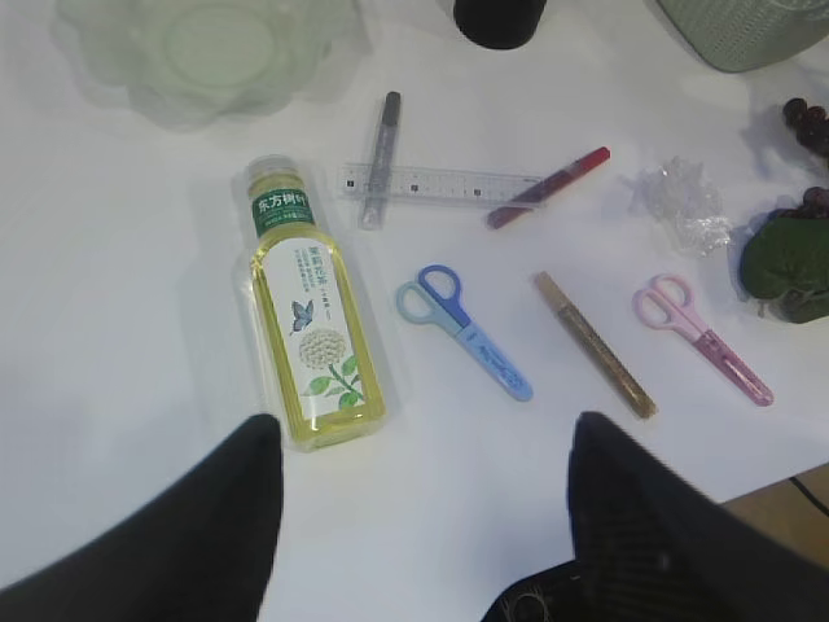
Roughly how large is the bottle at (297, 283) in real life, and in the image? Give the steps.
True size ≈ 20.2 cm
Opposite edges: (262, 158), (343, 441)
Size in pixels = √((343 - 262)² + (441 - 158)²) = 294 px
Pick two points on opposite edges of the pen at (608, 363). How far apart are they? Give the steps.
True size ≈ 12.8 cm
Opposite edges: (536, 275), (650, 415)
Size in pixels = √((650 - 536)² + (415 - 275)²) = 181 px
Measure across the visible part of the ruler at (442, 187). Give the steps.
True size ≈ 14.7 cm
Opposite edges: (340, 180), (522, 193)
Size in pixels = √((522 - 340)² + (193 - 180)²) = 182 px
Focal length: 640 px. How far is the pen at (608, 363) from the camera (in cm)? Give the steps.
Depth = focal length × true size / size in pixels = 640 × 12.8 / 181 = 45.3 cm
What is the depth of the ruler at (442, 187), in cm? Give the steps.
Depth = focal length × true size / size in pixels = 640 × 14.7 / 182 = 51.7 cm
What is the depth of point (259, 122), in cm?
51.6
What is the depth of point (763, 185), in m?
0.56
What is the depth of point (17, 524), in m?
0.38
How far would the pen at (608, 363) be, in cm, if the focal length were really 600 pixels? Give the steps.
Depth = focal length × true size / size in pixels = 600 × 12.8 / 181 = 42.4 cm
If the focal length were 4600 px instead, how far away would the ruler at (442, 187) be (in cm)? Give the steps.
Depth = focal length × true size / size in pixels = 4600 × 14.7 / 182 = 371.5 cm
